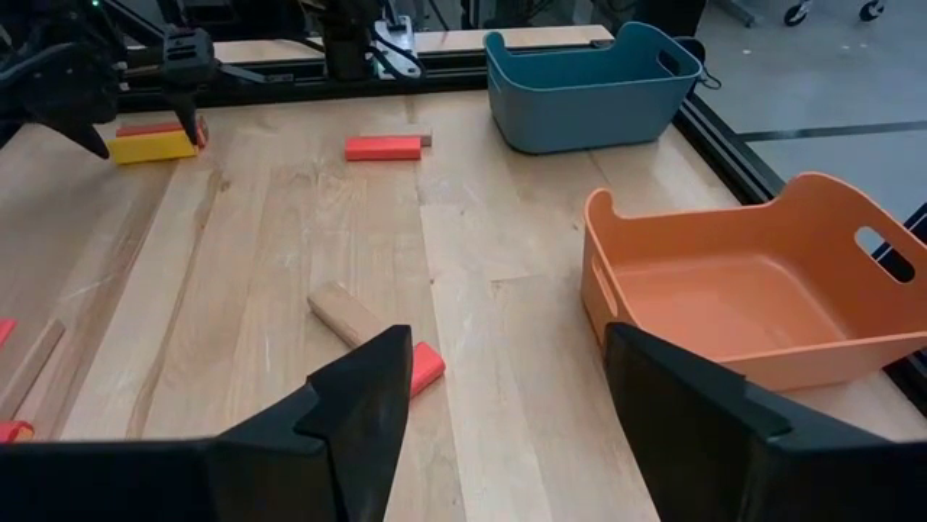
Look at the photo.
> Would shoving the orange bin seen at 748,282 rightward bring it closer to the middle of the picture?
no
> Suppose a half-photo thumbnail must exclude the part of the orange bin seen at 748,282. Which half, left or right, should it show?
left
